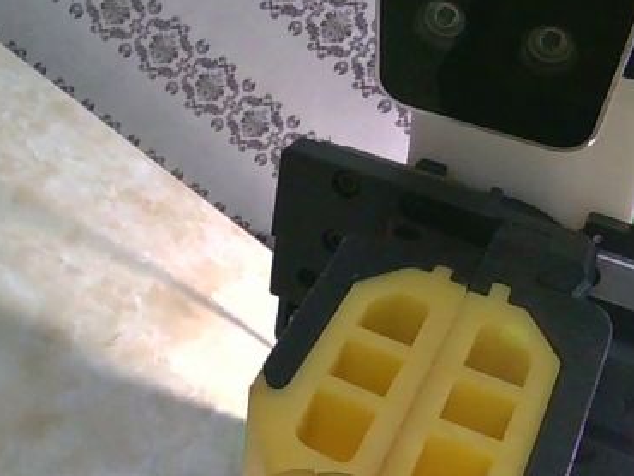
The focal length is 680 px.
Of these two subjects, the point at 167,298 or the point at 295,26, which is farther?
the point at 295,26

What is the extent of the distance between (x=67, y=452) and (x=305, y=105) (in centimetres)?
43.1

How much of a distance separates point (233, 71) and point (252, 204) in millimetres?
151

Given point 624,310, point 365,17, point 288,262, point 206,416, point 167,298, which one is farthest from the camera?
point 365,17

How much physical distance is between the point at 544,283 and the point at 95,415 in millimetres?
368

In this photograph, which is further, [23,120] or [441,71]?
[23,120]

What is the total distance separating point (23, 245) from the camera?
483mm

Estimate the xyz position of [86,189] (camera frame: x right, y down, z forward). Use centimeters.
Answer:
(-19.7, -4.2, 57.6)

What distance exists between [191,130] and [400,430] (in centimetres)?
65.5

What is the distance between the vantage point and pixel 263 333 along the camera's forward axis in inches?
24.00

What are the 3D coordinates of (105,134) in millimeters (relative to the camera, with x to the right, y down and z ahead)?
(-204, -100, 650)

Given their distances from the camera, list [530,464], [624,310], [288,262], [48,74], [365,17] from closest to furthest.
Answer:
[530,464], [624,310], [288,262], [365,17], [48,74]

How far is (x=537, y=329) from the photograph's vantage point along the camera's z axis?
118 mm

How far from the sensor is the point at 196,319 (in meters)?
0.56

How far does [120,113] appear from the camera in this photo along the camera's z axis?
0.73 metres

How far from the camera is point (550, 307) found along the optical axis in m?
0.12

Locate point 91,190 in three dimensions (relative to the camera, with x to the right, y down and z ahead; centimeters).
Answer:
(-19.4, -4.0, 58.0)

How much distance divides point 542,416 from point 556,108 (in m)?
0.05

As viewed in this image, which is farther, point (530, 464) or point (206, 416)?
point (206, 416)

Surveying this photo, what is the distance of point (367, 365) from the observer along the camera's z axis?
0.12 meters

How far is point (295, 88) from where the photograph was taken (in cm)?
69.8

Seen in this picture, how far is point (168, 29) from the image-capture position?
2.241ft

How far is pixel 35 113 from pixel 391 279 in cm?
55.2
